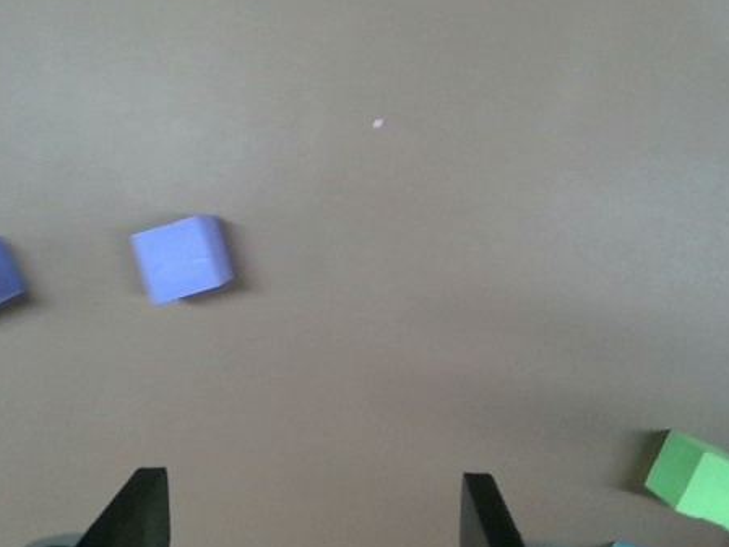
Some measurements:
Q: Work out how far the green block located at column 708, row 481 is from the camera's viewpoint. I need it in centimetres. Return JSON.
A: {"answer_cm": 55.0}
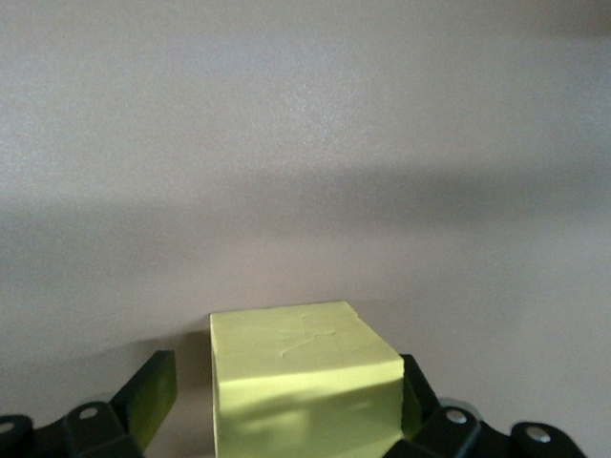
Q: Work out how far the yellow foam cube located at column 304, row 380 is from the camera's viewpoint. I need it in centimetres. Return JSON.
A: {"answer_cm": 11.8}
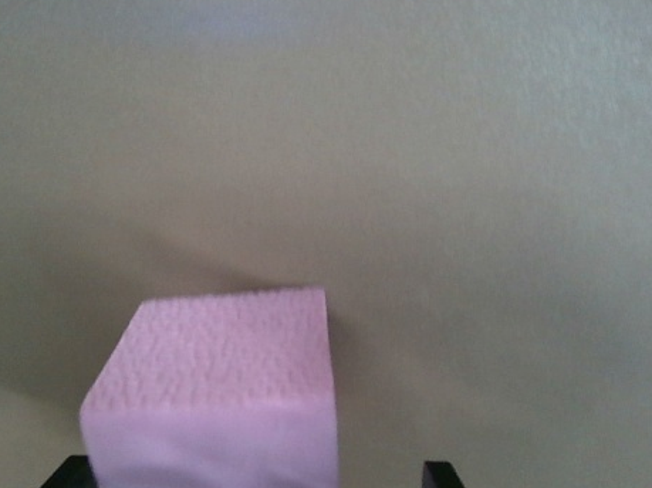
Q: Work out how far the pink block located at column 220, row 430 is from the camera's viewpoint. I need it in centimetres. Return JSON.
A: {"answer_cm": 12.4}
